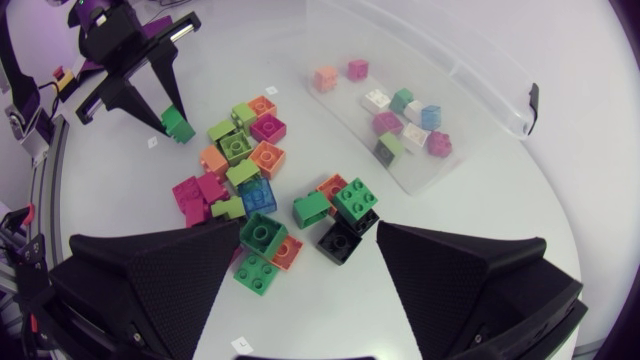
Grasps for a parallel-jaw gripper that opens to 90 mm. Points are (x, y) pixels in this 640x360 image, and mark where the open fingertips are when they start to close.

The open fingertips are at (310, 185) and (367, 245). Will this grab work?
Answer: Yes

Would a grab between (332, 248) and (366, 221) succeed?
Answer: No

